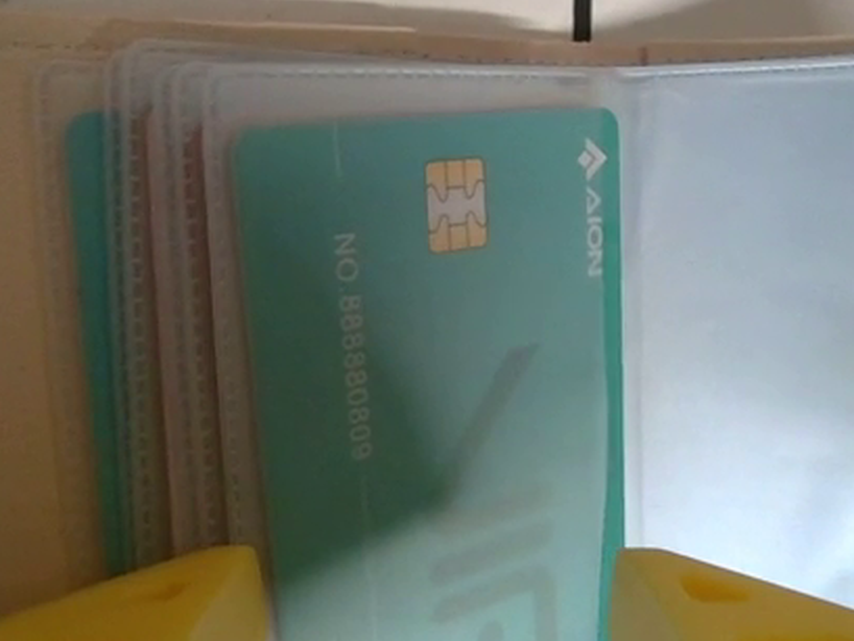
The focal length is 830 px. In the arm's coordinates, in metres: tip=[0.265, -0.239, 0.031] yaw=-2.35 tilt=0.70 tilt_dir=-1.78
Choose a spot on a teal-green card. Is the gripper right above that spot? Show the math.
Teal-green card: pixel (429, 387)
Where the gripper would land: (385, 552)
Offset right in the image ≈ 0.006 m
Offset up in the image ≈ 0.020 m
Image right, in the arm's axes = (cos(yaw), sin(yaw)) = (cos(-2.35), sin(-2.35)) = (-0.703, -0.711)
Image up, in the arm's axes = (-sin(yaw), cos(yaw)) = (0.711, -0.703)
Move = offset right × image right + offset up × image up = 0.006 × (-0.703, -0.711) + 0.020 × (0.711, -0.703) = (0.010, -0.018) m
Goal = tip + move = (0.265, -0.239) + (0.010, -0.018) = (0.275, -0.257) m
Distance to move = √(0.010² + (-0.018)²) = 0.021 m
Lined up (within 0.02 m)? 0.021 ≥ 0.02, so no
